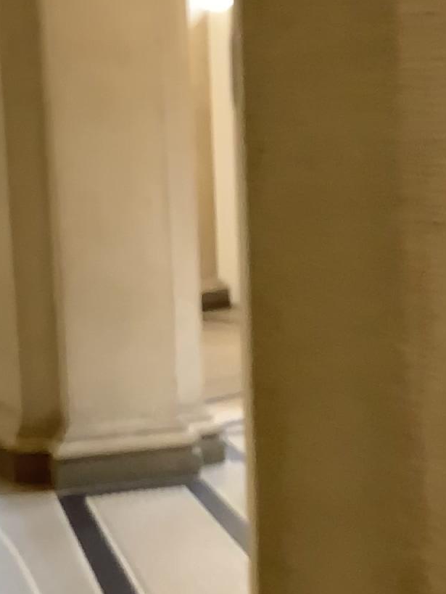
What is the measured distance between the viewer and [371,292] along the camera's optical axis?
1.15 meters

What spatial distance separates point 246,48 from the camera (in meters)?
1.24

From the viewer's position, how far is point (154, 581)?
13.6ft

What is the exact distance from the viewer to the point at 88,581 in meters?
4.16

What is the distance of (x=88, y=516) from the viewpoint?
4902 mm

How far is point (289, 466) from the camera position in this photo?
121cm

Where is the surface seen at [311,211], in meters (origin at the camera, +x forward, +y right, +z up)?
(1.17, 0.09, 0.08)

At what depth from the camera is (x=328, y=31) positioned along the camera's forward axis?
1.13 meters

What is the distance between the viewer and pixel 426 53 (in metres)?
0.92

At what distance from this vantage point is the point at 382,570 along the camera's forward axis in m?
1.18
